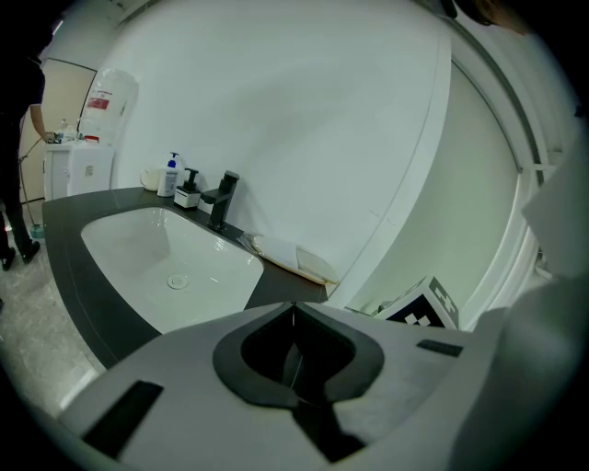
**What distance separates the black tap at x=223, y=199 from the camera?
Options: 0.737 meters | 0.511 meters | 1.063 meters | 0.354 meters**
0.354 meters

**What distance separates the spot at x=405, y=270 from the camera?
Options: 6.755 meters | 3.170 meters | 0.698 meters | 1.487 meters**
0.698 meters

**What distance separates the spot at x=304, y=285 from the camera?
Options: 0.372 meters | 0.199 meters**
0.372 meters

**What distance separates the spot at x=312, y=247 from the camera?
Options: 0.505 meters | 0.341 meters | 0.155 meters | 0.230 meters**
0.505 meters

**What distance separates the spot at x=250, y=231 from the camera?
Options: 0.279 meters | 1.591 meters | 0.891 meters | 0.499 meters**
0.499 meters

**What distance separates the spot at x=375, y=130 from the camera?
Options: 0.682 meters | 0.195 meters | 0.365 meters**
0.365 meters

